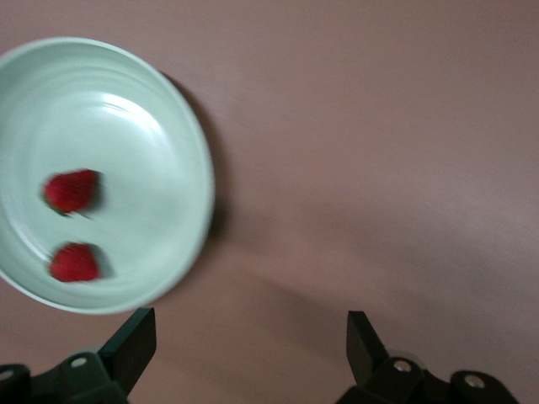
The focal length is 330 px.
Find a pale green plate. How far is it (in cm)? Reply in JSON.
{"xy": [168, 126], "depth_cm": 23.8}
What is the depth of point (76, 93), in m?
0.242
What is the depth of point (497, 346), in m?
0.248
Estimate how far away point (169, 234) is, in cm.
25.0
